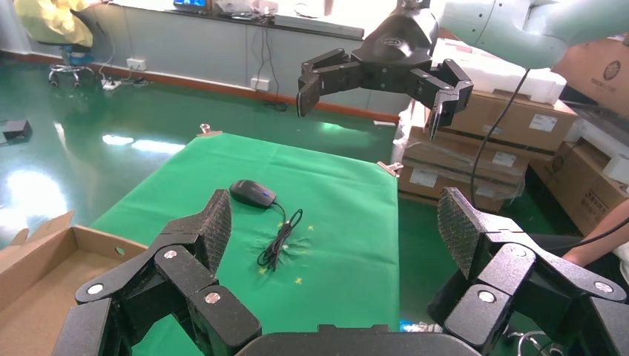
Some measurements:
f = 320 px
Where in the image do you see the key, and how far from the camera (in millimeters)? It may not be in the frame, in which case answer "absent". absent
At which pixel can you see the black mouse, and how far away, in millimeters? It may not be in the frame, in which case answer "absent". (252, 193), 679 millimetres
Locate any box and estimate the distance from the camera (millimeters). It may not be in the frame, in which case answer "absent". (44, 271), 497 millimetres
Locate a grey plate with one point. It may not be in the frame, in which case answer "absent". absent
